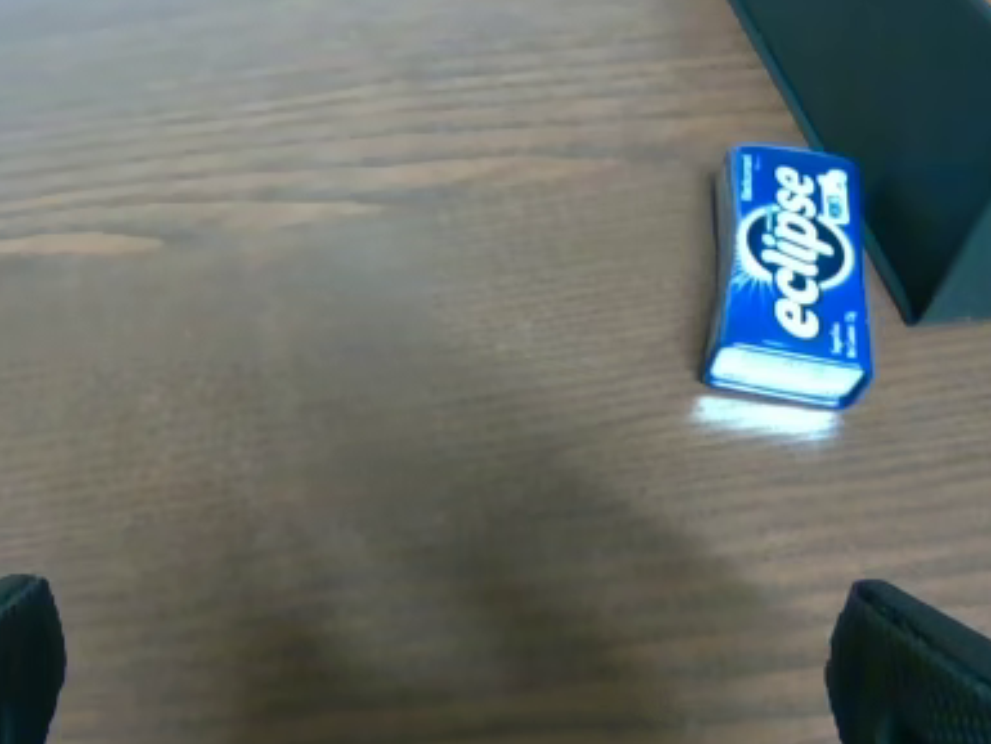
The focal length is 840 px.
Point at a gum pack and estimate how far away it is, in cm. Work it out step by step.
Pixel: (791, 274)
Endpoints: (722, 269), (865, 283)
Apparent size = √((865 − 722)² + (283 − 269)²) = 144 px
Physical size ≈ 3.7 cm
Distance from the camera = focal length × physical size / apparent size = 840 × 3.7 / 144 = 21.6 cm
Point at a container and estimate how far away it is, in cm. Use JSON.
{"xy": [948, 148], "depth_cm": 21.2}
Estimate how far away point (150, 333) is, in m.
0.256
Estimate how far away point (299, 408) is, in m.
0.235
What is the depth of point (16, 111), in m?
0.331
